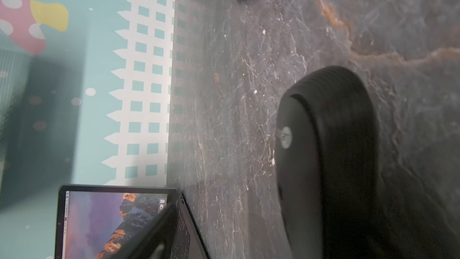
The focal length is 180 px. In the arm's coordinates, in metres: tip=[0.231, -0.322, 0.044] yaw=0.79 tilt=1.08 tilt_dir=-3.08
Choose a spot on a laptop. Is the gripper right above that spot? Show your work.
Laptop: pixel (126, 232)
Spot straight below the gripper: (305, 199)
Gap right in the image ≈ -0.387 m
Gap up in the image ≈ -0.130 m
Image right, in the arm's axes = (cos(yaw), sin(yaw)) = (cos(0.79), sin(0.79)) = (0.704, 0.710)
Image up, in the arm's axes = (-sin(yaw), cos(yaw)) = (-0.710, 0.704)
Move = gap right · image right + gap up · image up = -0.387 · (0.704, 0.710) + (-0.130) · (-0.710, 0.704) = (-0.180, -0.366) m
Goal = tip + move = (0.231, -0.322) + (-0.180, -0.366) = (0.051, -0.688) m
Length of the move = √((-0.180)² + (-0.366)²) = 0.408 m
Lined up (within 0.02 m)? 0.408 ≥ 0.02, so no
